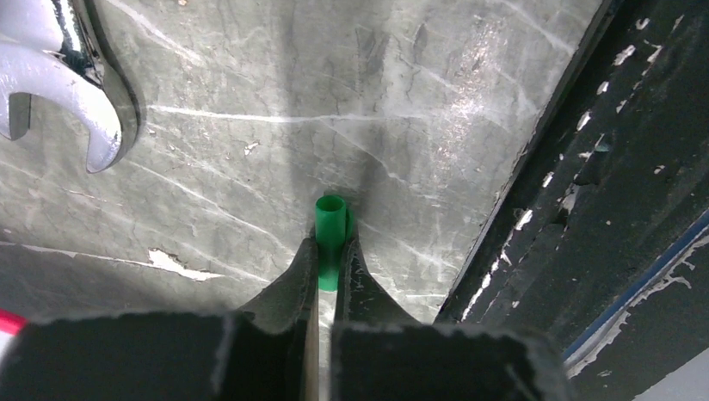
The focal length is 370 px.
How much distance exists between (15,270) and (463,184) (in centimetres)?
20.6

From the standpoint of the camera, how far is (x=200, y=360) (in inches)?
1.22

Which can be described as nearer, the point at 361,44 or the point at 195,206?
the point at 361,44

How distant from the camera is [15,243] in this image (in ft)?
0.528

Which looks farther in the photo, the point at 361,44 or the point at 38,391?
the point at 361,44

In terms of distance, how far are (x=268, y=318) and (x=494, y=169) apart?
91mm

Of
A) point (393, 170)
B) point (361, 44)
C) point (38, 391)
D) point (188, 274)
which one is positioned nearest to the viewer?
point (38, 391)

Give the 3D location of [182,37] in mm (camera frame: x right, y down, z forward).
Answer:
(-48, -46, 104)

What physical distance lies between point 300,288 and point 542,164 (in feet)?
0.293

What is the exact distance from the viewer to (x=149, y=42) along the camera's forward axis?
0.347ft

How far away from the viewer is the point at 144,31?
0.104 meters

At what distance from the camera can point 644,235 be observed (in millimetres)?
137

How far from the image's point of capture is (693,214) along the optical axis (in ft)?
0.425

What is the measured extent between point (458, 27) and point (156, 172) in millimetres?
111

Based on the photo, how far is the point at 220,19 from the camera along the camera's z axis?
0.101 meters

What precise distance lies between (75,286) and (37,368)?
0.185m

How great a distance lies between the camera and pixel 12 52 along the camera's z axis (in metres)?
0.102

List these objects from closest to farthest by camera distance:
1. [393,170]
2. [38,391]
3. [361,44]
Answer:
[38,391], [361,44], [393,170]

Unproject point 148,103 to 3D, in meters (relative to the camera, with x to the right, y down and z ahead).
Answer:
(-0.065, -0.031, 0.117)

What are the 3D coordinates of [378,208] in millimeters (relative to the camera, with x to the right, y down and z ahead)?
(9, 3, 139)

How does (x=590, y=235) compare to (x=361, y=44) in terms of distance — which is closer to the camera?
(x=361, y=44)

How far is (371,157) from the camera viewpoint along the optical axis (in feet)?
0.412
